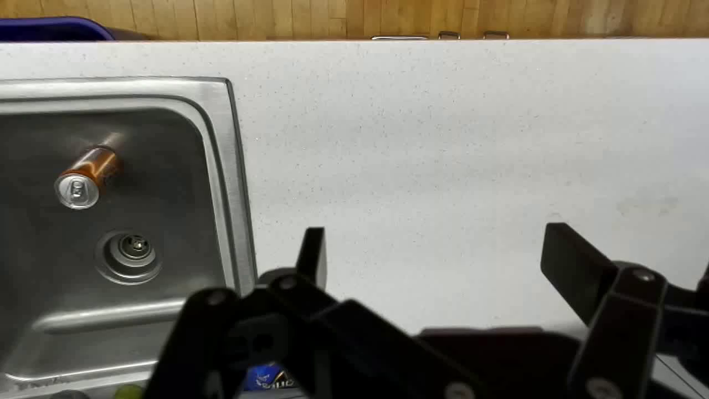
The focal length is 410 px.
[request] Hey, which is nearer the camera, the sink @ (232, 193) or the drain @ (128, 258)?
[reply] the sink
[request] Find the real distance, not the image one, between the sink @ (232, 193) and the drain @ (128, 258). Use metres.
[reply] 0.332 m
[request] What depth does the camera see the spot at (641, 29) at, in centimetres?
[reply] 157.5 cm
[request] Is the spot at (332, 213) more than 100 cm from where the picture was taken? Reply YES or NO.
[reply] NO
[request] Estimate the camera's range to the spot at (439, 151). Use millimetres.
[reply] 617 mm
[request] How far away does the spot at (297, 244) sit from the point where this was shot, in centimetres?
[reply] 63.5 cm
